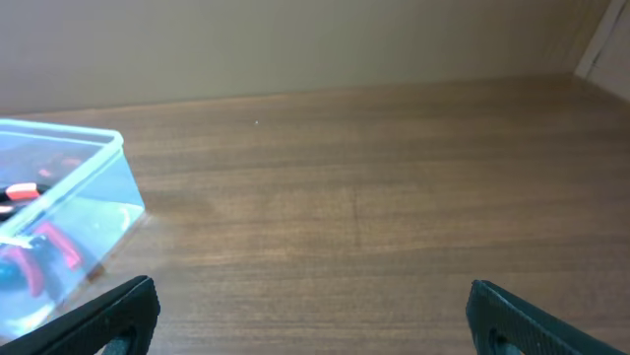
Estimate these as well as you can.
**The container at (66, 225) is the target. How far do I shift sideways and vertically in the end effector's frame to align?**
215 mm left, 82 mm down

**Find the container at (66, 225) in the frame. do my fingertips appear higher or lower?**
lower

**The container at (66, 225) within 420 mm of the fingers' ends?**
yes

